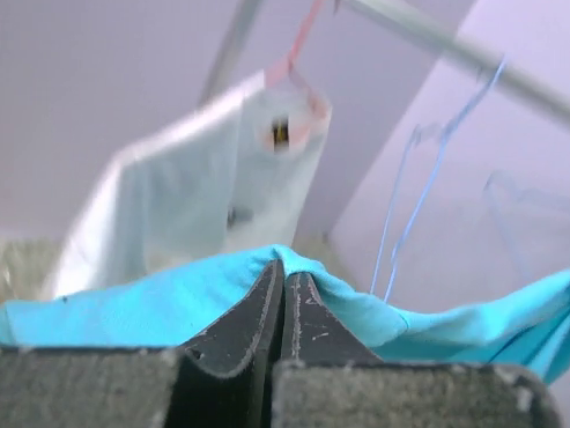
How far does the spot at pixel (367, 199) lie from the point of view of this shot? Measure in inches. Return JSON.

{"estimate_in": 40.8}

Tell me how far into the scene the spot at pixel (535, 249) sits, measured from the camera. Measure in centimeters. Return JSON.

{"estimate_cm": 73.6}

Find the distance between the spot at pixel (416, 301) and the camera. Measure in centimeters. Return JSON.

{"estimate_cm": 92.1}

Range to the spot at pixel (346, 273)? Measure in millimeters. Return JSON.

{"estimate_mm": 1041}

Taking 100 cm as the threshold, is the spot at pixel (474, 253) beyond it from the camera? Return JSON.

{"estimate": false}

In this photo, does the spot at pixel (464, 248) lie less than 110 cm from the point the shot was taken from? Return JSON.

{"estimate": true}

